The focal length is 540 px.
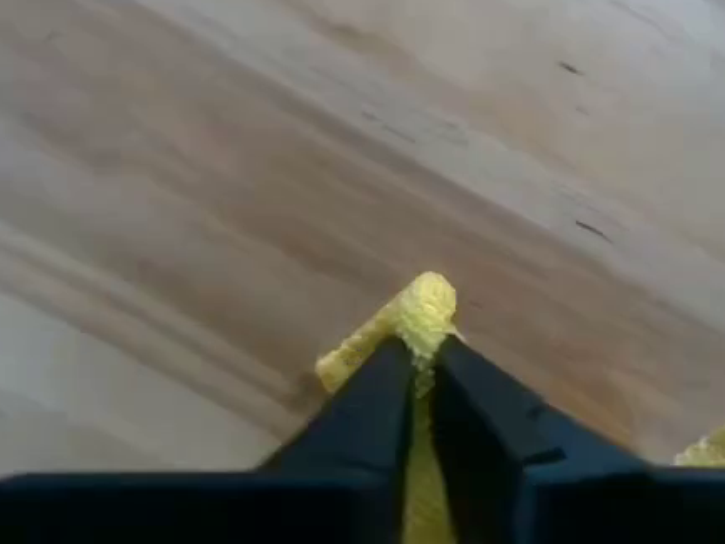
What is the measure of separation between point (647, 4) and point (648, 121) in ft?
0.076

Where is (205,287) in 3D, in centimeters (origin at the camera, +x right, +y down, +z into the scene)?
(-3.0, 0.3, 10.4)

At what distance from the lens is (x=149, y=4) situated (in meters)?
0.098

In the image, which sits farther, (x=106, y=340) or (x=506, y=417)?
(x=106, y=340)

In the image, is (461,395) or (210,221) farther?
(210,221)

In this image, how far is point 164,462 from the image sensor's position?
0.348 feet

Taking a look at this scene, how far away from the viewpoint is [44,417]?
4.07 inches

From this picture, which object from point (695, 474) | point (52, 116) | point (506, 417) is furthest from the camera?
point (52, 116)

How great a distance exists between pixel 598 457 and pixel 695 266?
7.1 centimetres

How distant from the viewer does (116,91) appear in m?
0.099

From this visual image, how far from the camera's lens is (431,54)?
0.103m

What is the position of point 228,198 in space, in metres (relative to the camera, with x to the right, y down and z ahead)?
(-0.025, -0.014, 0.102)

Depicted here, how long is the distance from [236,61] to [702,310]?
0.107 m

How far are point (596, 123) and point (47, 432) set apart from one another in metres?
0.122

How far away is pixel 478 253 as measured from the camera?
0.354 feet

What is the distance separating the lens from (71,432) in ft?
0.341

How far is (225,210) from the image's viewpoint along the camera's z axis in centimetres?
10.3

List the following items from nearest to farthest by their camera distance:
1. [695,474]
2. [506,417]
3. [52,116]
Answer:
[695,474] → [506,417] → [52,116]

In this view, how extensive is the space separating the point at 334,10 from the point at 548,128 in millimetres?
47

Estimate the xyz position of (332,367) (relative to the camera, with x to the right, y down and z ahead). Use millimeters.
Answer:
(-6, 18, 106)

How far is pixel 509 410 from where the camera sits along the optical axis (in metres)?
0.073

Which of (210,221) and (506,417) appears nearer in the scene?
(506,417)

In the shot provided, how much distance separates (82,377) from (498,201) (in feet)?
0.284
